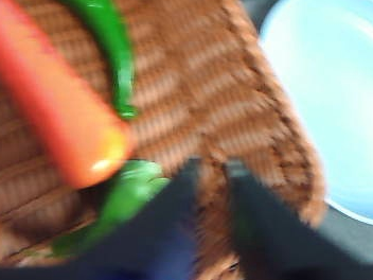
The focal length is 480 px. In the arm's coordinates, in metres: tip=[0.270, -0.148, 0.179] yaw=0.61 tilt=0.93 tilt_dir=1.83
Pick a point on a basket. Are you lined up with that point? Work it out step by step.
Basket: at (258, 128)
Going straight down, the gripper lands at: (88, 255)
Gap right in the image ≈ 0.087 m
Gap up in the image ≈ 0.072 m
Image right, in the arm's axes = (cos(yaw), sin(yaw)) = (cos(0.61), sin(0.61)) = (0.820, 0.573)
Image up, in the arm's axes = (-sin(yaw), cos(yaw)) = (-0.573, 0.820)
Move = gap right · image right + gap up · image up = 0.087 · (0.820, 0.573) + 0.072 · (-0.573, 0.820) = (0.030, 0.109) m
Goal = tip + move = (0.270, -0.148) + (0.030, 0.109) = (0.300, -0.039) m
Distance to move = √(0.030² + 0.109²) = 0.113 m
Lined up (within 0.02 m)? 0.113 ≥ 0.02, so no
